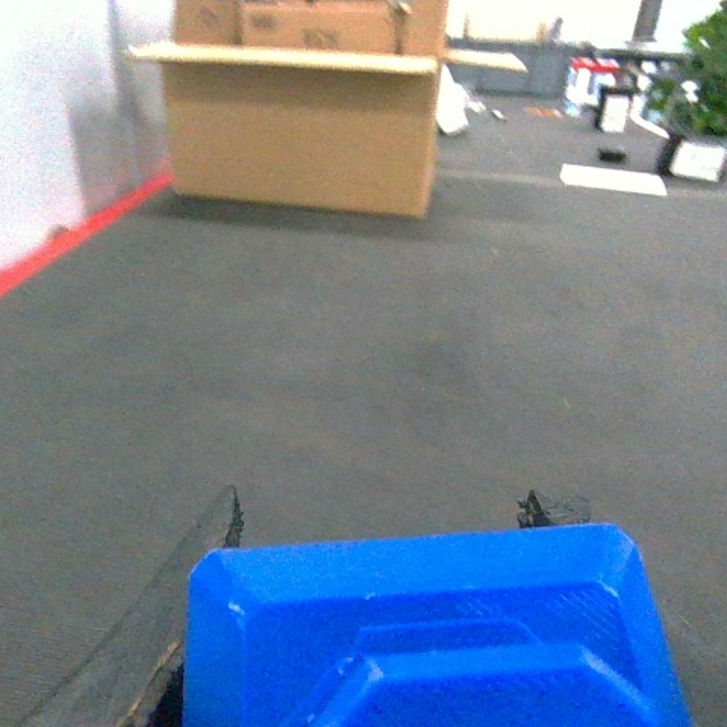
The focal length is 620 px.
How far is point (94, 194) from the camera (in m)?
1.025
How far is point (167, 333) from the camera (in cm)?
67.3
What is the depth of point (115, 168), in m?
1.090
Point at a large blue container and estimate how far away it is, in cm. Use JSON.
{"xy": [515, 627], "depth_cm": 6.1}
